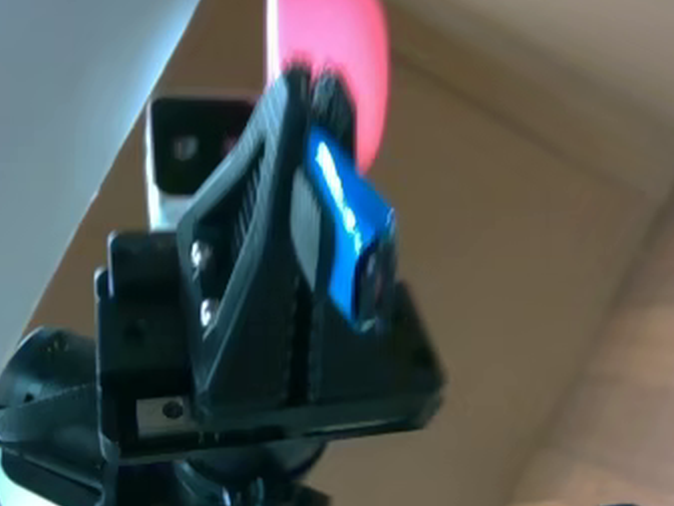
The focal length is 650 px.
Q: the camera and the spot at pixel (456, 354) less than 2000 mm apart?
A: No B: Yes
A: B
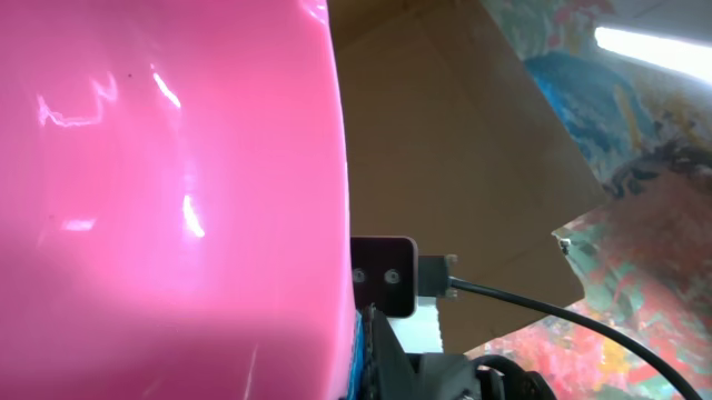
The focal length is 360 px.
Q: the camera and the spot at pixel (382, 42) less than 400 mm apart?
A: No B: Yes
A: A
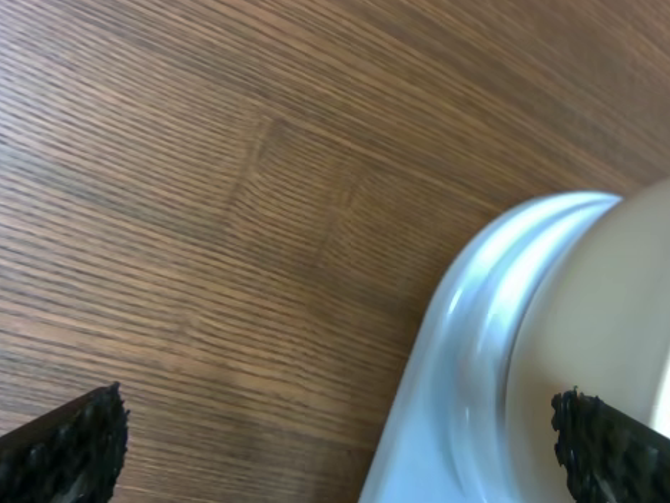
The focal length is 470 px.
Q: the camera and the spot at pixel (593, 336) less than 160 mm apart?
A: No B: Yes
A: B
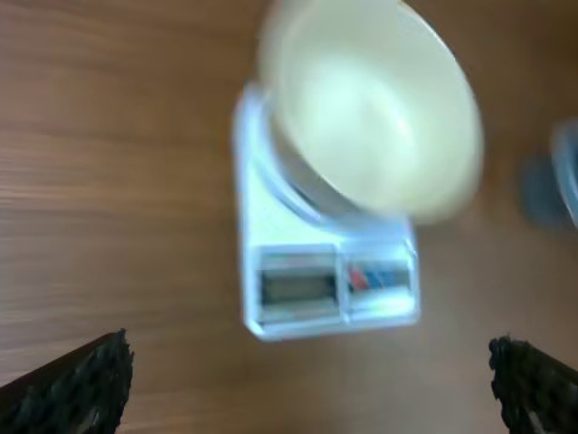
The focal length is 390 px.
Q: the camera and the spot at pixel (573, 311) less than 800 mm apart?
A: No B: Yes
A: B
